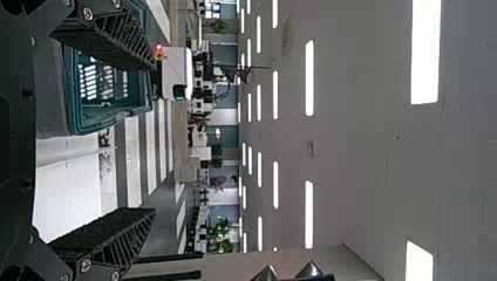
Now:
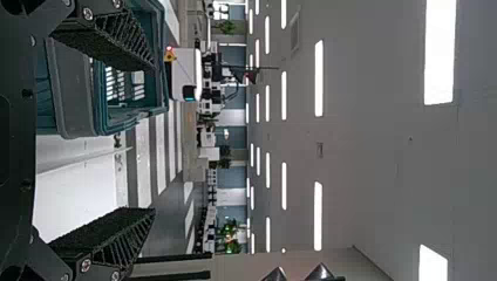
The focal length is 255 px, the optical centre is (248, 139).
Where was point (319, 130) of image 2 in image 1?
[310, 129]
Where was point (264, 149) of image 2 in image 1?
[256, 148]
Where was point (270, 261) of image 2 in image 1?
[260, 260]
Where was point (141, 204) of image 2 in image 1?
[131, 204]
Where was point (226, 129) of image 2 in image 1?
[218, 128]
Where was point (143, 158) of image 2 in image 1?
[133, 158]
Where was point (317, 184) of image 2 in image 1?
[307, 183]
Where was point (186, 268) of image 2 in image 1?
[177, 268]
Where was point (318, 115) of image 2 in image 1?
[309, 114]
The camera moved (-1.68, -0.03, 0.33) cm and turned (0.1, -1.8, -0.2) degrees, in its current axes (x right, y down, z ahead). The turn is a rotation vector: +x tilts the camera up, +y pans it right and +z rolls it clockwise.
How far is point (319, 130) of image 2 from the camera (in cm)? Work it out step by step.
Match in image 1: (310, 129)
Lens distortion: small
With the camera's turn undone = (310, 129) rotated by (-0.1, 1.8, 0.2) degrees = (319, 130)
Shift in x = 319 - 319 = 0 px, too small to triangulate
Depth ≈ 437.9 cm
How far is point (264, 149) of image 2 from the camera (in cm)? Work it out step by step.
Match in image 1: (256, 148)
Lens distortion: small
With the camera's turn undone = (256, 148) rotated by (-0.1, 1.8, 0.2) degrees = (264, 149)
Shift in x = 264 - 264 = 0 px, too small to triangulate
Depth ≈ 956.7 cm
